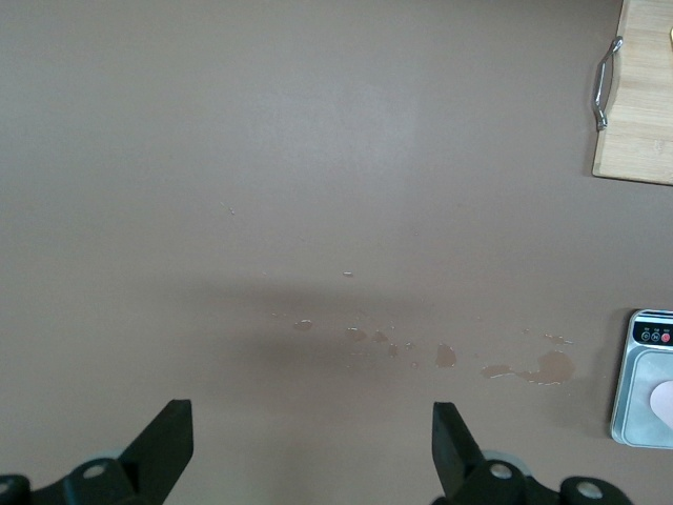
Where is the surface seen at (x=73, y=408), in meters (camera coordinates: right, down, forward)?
(-0.386, 0.220, 0.585)

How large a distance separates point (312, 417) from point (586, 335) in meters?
0.42

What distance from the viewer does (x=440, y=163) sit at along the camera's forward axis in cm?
54.8

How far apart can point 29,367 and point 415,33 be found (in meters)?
0.70

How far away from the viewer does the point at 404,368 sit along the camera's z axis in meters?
0.59

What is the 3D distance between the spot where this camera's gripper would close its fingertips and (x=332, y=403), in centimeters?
45.5

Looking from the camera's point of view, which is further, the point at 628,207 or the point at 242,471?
the point at 242,471

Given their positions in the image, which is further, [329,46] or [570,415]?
[570,415]

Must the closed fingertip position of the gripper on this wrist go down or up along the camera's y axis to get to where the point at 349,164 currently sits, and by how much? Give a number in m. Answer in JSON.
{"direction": "up", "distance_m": 0.186}

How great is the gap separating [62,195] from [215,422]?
0.38 metres

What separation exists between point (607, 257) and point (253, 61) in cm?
55.4

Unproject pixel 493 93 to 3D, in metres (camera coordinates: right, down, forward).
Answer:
(0.204, -0.217, 0.537)

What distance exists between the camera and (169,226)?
1.809 ft

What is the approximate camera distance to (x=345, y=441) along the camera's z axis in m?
0.60

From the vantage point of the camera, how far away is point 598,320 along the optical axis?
586 mm

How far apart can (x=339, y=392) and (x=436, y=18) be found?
0.53 meters

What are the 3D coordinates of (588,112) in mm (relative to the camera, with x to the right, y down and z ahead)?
(334, -195, 543)

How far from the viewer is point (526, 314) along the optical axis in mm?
582

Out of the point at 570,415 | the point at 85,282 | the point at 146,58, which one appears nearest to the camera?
the point at 146,58

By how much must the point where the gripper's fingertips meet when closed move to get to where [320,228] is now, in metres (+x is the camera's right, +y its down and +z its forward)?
(-0.016, -0.101, 0.393)

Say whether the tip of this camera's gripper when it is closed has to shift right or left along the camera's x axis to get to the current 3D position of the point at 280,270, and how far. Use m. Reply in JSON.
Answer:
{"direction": "left", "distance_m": 0.072}

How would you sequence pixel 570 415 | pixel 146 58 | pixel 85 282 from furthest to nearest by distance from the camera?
pixel 570 415, pixel 85 282, pixel 146 58

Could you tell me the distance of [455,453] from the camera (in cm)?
11.8

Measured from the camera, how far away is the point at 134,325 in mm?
570

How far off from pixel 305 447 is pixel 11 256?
49.2 cm

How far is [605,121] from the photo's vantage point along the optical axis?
54.1 centimetres
